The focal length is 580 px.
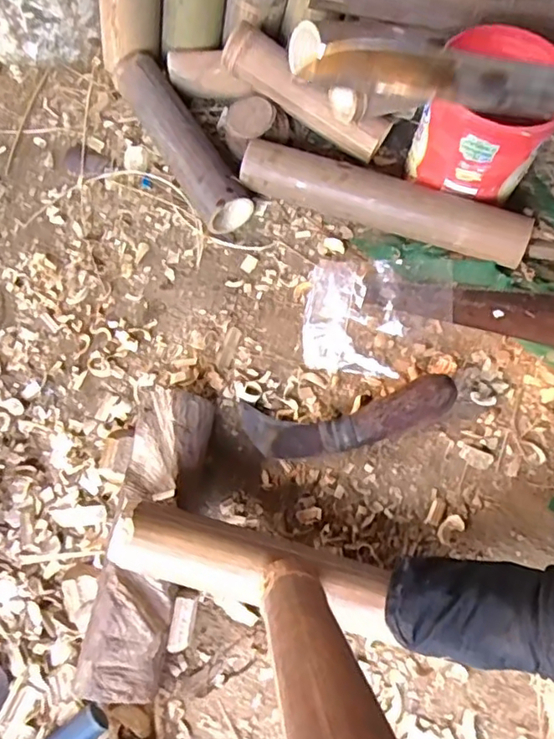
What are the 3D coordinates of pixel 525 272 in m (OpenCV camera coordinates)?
(0.281, -0.110, 0.661)

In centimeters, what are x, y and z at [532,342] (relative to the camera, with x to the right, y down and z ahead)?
(26.9, -2.9, 61.4)

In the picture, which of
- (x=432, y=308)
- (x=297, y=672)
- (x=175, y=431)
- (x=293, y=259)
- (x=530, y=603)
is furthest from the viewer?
(x=293, y=259)

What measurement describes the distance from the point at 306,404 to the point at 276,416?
0.115 feet

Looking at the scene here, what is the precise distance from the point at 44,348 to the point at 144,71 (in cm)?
35.6

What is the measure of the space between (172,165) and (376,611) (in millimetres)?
537

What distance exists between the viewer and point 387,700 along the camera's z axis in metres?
0.510

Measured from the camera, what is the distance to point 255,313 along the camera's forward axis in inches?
25.87

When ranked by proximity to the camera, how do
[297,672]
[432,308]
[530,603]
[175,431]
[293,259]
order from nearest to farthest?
[297,672] → [530,603] → [175,431] → [432,308] → [293,259]

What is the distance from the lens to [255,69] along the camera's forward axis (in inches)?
26.42

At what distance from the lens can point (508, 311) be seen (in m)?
0.629

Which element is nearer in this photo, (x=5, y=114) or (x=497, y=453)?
(x=497, y=453)

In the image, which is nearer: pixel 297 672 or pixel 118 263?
pixel 297 672

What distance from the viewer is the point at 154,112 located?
695mm

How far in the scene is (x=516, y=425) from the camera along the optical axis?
0.610 metres

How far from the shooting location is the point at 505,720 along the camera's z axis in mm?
506

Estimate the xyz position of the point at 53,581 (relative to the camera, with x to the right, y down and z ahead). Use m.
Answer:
(-0.210, 0.200, 0.550)

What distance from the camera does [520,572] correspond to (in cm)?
49.1

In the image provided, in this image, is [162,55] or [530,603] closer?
[530,603]

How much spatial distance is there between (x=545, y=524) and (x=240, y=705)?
331 mm

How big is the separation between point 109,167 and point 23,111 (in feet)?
0.507

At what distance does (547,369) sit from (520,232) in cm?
15.2

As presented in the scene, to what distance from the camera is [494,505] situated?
57.7cm
